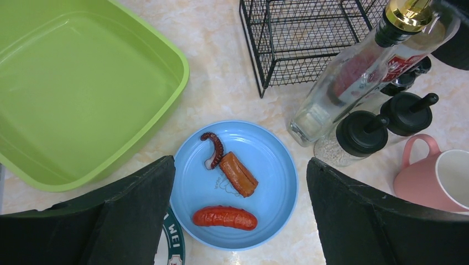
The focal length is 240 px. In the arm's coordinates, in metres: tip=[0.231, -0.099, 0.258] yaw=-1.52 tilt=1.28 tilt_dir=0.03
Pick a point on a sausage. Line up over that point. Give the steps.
Sausage: pixel (227, 216)
Where the gripper would land: (229, 205)
Gap right in the picture ≈ -0.003 m
Gap up in the picture ≈ -0.017 m
Picture right, in the arm's axes = (cos(yaw), sin(yaw)) = (cos(-1.52), sin(-1.52)) = (0.051, -0.999)
Picture up, in the arm's axes = (-sin(yaw), cos(yaw)) = (0.999, 0.051)
Move = gap right × picture right + gap up × picture up = -0.003 × (0.051, -0.999) + (-0.017) × (0.999, 0.051) = (-0.017, 0.002) m
New position = tip + move = (0.231, -0.099) + (-0.017, 0.002) = (0.214, -0.097) m
Length of the move = √((-0.017)² + 0.002²) = 0.017 m
Lined up to begin with (within 0.02 m)? 0.017 < 0.02, so yes
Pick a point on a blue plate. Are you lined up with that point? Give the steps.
Blue plate: pixel (202, 187)
Where the gripper would land: (229, 205)
Gap right in the picture ≈ -0.043 m
Gap up in the picture ≈ 0.027 m
Picture right, in the arm's axes = (cos(yaw), sin(yaw)) = (cos(-1.52), sin(-1.52)) = (0.051, -0.999)
Picture up, in the arm's axes = (-sin(yaw), cos(yaw)) = (0.999, 0.051)
Move = gap right × picture right + gap up × picture up = -0.043 × (0.051, -0.999) + 0.027 × (0.999, 0.051) = (0.025, 0.044) m
New position = tip + move = (0.231, -0.099) + (0.025, 0.044) = (0.256, -0.055) m
Length of the move = √(0.025² + 0.044²) = 0.051 m
Lined up (within 0.02 m)? 0.051 ≥ 0.02, so no
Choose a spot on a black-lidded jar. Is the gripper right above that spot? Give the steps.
Black-lidded jar: pixel (357, 138)
Where the gripper would land: (229, 205)
Gap right in the picture ≈ 0.164 m
Gap up in the picture ≈ 0.075 m
Picture right, in the arm's axes = (cos(yaw), sin(yaw)) = (cos(-1.52), sin(-1.52)) = (0.051, -0.999)
Picture up, in the arm's axes = (-sin(yaw), cos(yaw)) = (0.999, 0.051)
Move = gap right × picture right + gap up × picture up = 0.164 × (0.051, -0.999) + 0.075 × (0.999, 0.051) = (0.083, -0.160) m
New position = tip + move = (0.231, -0.099) + (0.083, -0.160) = (0.314, -0.259) m
Length of the move = √(0.083² + (-0.160)²) = 0.180 m
Lined up (within 0.02 m)? 0.180 ≥ 0.02, so no
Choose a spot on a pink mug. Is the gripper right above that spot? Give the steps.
Pink mug: pixel (432, 180)
Where the gripper would land: (229, 205)
Gap right in the picture ≈ 0.270 m
Gap up in the picture ≈ 0.024 m
Picture right, in the arm's axes = (cos(yaw), sin(yaw)) = (cos(-1.52), sin(-1.52)) = (0.051, -0.999)
Picture up, in the arm's axes = (-sin(yaw), cos(yaw)) = (0.999, 0.051)
Move = gap right × picture right + gap up × picture up = 0.270 × (0.051, -0.999) + 0.024 × (0.999, 0.051) = (0.038, -0.269) m
New position = tip + move = (0.231, -0.099) + (0.038, -0.269) = (0.269, -0.368) m
Length of the move = √(0.038² + (-0.269)²) = 0.272 m
Lined up (within 0.02 m)? 0.272 ≥ 0.02, so no
